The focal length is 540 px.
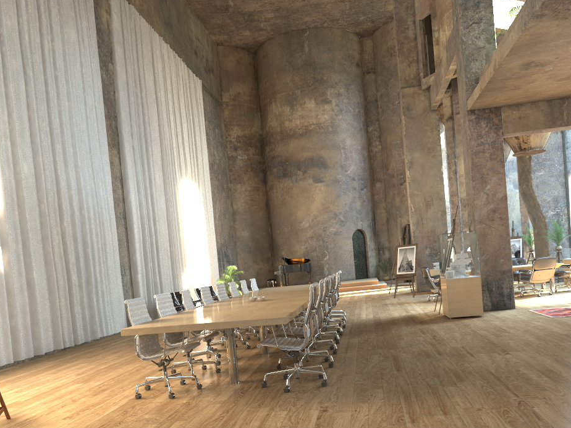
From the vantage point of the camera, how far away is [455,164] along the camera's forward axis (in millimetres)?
18491

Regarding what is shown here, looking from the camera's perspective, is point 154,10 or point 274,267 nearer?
point 154,10

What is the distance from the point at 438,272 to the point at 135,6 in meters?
11.7

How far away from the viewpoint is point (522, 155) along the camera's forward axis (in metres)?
15.4

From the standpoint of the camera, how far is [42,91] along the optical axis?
413 inches

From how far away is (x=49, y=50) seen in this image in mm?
10974

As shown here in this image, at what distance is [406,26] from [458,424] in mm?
16505

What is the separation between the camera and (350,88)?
2562cm

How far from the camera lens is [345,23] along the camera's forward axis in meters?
25.2

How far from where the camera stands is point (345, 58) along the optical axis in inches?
1011

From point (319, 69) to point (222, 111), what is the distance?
469cm

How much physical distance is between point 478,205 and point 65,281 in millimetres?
8026

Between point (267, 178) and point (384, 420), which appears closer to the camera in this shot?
point (384, 420)

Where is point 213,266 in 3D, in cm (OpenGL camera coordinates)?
(-272, -198, -2038)

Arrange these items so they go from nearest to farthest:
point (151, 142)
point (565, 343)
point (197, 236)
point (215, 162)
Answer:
1. point (565, 343)
2. point (151, 142)
3. point (197, 236)
4. point (215, 162)

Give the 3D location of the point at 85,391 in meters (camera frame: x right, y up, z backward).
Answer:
(-2.29, -2.02, -5.96)

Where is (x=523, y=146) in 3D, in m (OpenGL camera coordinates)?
(6.29, 1.74, -14.90)

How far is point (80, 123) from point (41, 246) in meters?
3.27

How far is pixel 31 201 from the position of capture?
9.60 m

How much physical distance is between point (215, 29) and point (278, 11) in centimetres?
292

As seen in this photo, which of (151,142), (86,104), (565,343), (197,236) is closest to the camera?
(565,343)

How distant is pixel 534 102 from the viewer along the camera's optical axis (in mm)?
10646

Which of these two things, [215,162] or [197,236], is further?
[215,162]
